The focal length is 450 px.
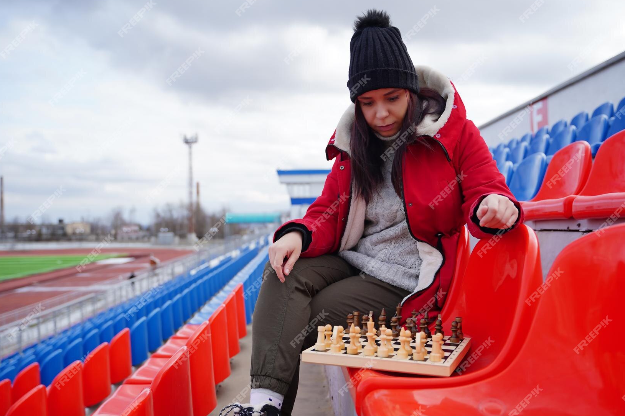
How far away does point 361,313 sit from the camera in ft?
5.11

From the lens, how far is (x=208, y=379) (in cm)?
221

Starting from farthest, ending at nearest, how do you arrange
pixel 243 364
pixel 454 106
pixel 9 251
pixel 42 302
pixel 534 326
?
pixel 9 251 → pixel 42 302 → pixel 243 364 → pixel 454 106 → pixel 534 326

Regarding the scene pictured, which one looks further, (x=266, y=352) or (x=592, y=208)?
(x=592, y=208)

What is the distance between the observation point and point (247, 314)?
5.87 m

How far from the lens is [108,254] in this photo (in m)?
47.1

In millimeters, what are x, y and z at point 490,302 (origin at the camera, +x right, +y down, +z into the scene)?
(506, 267, 1265)

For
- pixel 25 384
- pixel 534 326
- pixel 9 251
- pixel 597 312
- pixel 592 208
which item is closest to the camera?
pixel 597 312

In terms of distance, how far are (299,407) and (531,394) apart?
164 cm

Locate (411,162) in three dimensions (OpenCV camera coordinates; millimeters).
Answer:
(353, -160, 1602)

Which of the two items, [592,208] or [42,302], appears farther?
[42,302]

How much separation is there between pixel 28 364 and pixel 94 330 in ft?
2.63

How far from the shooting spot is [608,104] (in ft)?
17.1

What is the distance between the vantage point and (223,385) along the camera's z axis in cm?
297

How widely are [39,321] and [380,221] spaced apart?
856 centimetres

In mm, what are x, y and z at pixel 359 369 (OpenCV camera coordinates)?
(128, 438, 1220)

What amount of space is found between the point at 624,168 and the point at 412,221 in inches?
52.2

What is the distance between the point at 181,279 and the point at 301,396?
934 cm

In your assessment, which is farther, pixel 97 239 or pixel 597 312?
pixel 97 239

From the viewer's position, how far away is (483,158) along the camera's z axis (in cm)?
149

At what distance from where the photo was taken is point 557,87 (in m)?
8.38

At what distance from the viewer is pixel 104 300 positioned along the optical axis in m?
15.3

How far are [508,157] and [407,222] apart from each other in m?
5.21
